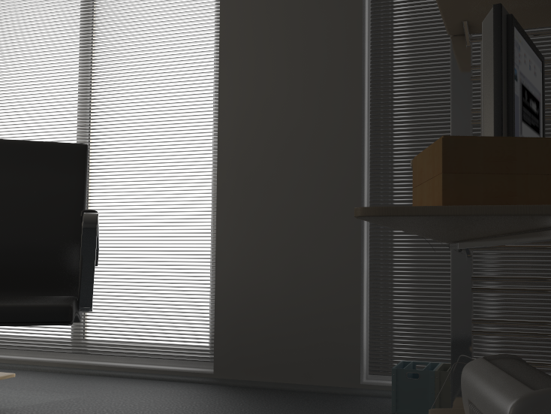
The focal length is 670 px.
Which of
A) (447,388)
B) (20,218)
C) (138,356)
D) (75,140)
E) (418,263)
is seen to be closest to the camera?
(20,218)

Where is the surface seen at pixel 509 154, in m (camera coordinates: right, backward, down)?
(0.37, -1.04, -0.08)

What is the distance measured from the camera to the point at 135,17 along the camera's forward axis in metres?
3.96

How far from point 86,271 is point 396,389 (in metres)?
1.55

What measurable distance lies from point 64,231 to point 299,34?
6.06 feet

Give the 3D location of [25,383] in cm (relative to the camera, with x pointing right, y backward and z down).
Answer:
(-131, -351, 92)

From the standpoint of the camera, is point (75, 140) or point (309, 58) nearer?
point (309, 58)

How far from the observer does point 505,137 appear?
41.2 inches

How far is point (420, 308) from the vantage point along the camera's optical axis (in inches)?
128

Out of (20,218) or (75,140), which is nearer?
(20,218)

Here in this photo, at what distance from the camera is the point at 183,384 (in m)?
3.50

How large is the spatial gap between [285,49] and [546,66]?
130 cm

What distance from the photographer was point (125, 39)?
3990 mm

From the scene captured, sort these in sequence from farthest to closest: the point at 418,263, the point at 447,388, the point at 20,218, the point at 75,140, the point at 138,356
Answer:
1. the point at 75,140
2. the point at 138,356
3. the point at 418,263
4. the point at 447,388
5. the point at 20,218

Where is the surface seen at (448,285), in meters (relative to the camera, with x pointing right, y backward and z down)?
(0.84, -3.20, 0.38)

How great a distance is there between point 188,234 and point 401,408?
1.63 m

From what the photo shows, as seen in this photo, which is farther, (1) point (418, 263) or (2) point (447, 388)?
(1) point (418, 263)

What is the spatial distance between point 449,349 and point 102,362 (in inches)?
78.9

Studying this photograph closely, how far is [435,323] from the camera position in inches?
126

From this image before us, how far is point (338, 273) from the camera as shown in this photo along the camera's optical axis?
333 cm

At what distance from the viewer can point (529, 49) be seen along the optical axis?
1.90m

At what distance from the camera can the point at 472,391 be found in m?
1.36

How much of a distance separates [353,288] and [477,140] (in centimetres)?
231
